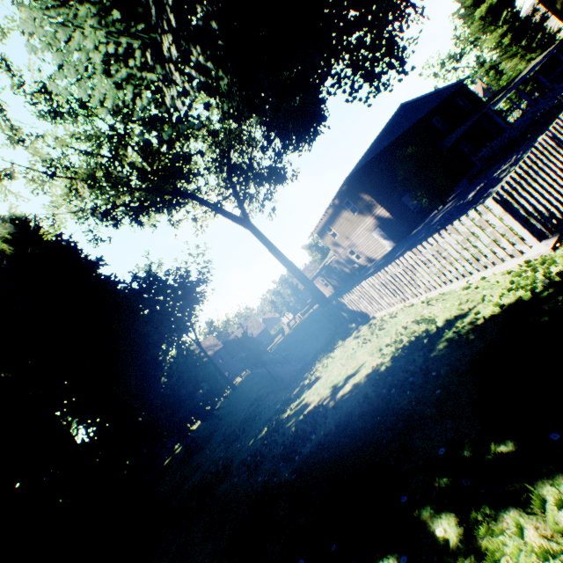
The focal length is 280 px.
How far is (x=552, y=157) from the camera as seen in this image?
5691 mm

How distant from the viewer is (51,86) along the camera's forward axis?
32.8ft

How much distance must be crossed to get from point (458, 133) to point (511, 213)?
25.9m

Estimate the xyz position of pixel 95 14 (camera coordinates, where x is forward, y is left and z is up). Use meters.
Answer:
(8.38, 5.54, 7.94)

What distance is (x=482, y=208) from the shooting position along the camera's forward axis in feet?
17.0

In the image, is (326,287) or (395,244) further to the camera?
(326,287)

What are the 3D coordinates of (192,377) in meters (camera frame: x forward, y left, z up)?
(22.69, 7.20, -7.76)

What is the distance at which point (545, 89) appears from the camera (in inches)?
1190

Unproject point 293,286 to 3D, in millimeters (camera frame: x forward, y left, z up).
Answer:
(49781, -2100, -856)

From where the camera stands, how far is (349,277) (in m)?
34.0

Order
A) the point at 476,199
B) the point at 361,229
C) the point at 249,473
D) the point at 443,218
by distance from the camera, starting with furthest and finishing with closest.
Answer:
the point at 361,229
the point at 443,218
the point at 476,199
the point at 249,473

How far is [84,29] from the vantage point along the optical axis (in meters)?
7.62

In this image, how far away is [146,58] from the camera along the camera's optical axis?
1062 centimetres

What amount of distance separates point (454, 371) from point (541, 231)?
10.2 feet

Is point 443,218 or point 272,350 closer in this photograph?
point 443,218

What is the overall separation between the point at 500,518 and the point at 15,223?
32921 mm

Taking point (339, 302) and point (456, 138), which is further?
point (456, 138)

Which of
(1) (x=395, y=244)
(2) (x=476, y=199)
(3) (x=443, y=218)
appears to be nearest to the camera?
(2) (x=476, y=199)

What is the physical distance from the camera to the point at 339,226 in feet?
95.1

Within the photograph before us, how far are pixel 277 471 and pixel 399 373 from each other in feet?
11.3

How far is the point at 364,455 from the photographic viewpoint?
4223 mm

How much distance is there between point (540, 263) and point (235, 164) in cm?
1949

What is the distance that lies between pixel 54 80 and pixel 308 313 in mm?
36690
